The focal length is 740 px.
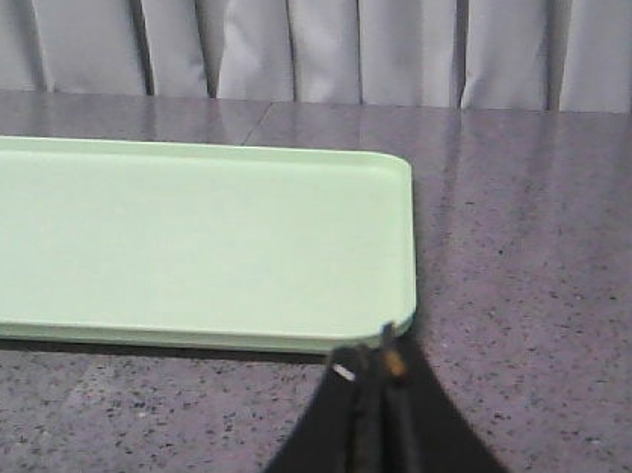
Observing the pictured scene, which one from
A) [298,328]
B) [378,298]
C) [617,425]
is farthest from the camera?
[378,298]

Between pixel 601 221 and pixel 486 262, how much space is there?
0.10 meters

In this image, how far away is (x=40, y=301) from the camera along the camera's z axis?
1.178 feet

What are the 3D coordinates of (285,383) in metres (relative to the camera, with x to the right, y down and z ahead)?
(-0.012, 0.059, 0.304)

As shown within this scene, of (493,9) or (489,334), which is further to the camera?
(493,9)

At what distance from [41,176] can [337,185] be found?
0.20 m

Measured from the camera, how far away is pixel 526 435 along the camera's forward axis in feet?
0.89

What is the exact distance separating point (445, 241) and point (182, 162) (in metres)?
0.22

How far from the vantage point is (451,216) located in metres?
0.47

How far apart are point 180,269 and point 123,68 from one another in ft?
1.45

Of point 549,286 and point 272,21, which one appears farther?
point 272,21

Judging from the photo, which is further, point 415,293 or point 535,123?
point 535,123

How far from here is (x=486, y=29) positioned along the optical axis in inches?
27.65

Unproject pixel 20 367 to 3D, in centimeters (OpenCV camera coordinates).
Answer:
(-11.9, 5.3, 31.6)

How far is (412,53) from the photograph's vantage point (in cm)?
73.0

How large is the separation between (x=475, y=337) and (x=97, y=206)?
0.26 metres

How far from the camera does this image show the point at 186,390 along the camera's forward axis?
300 mm

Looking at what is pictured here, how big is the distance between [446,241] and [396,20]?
0.35 m

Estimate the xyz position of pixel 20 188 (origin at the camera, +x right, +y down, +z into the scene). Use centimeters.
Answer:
(-19.2, -3.2, 50.0)

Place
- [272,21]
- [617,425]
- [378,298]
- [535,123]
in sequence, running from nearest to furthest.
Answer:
1. [617,425]
2. [378,298]
3. [535,123]
4. [272,21]

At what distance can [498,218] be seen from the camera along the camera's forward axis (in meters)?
0.47

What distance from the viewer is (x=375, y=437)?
88 millimetres

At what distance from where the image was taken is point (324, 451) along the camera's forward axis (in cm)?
8.3
